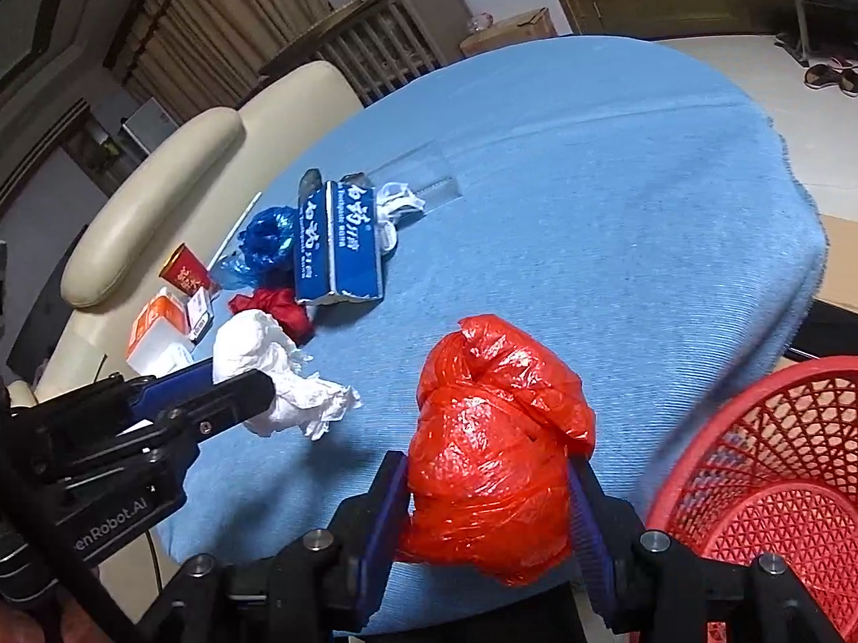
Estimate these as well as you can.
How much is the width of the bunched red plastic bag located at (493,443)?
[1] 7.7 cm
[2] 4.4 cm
2
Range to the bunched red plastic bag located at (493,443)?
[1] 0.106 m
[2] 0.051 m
1
